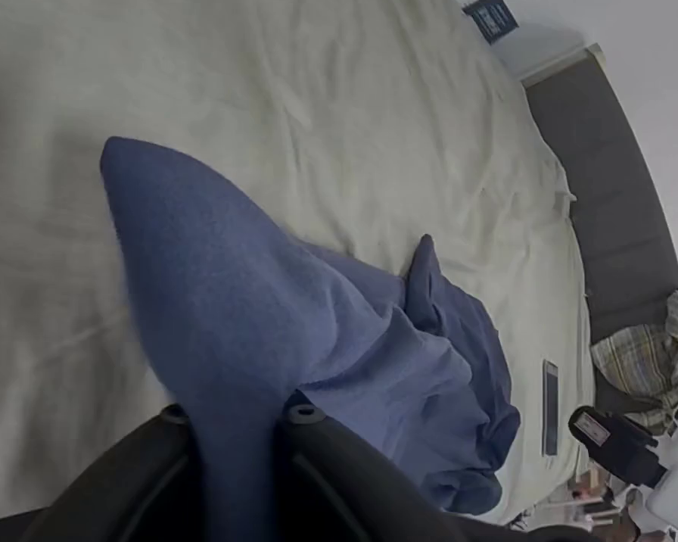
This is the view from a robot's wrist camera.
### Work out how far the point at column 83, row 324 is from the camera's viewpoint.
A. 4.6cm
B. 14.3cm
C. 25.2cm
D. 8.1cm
B

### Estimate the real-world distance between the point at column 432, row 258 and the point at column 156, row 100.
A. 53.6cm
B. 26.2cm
B

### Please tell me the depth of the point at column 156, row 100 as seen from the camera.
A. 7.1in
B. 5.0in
A

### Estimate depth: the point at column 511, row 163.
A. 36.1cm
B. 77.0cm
B

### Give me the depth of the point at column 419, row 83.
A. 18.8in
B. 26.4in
A

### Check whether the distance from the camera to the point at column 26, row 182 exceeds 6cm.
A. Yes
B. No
A

